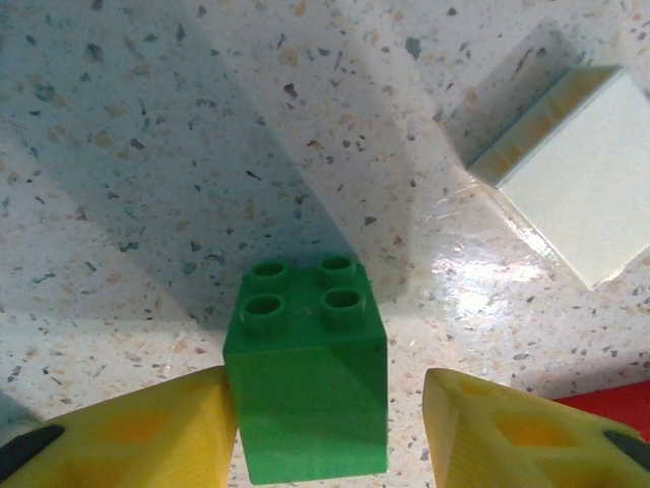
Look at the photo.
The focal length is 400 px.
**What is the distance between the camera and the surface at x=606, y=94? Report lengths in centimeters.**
About 7.5 centimeters.

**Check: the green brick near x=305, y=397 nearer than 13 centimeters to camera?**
Yes.

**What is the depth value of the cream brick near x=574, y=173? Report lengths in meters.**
That's 0.081 meters.

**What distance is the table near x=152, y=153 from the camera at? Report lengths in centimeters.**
Roughly 9.0 centimeters.

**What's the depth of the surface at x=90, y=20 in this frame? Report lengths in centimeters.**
Maybe 7.9 centimeters.

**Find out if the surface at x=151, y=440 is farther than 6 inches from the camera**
No.

